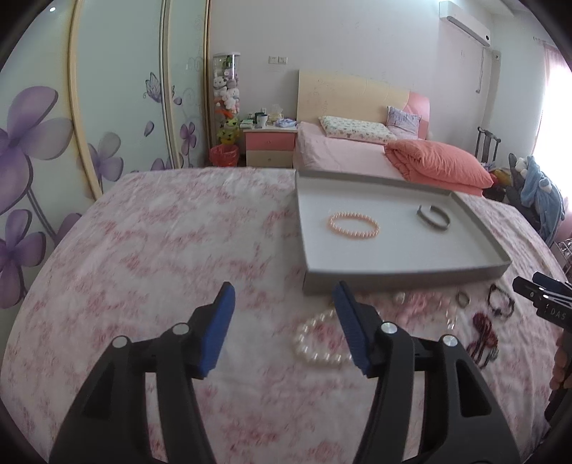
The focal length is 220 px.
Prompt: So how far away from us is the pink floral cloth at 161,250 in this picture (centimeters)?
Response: Maybe 23.1 cm.

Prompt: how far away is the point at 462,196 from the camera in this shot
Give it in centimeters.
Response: Estimated at 40.7 cm.

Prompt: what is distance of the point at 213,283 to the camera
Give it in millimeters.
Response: 202 mm.

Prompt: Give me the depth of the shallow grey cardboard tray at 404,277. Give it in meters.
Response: 0.183 m from the camera.

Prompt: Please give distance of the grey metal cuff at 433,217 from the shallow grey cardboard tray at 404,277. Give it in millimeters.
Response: My estimate is 206 mm.

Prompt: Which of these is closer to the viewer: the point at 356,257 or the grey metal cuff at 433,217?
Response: That would be the point at 356,257.

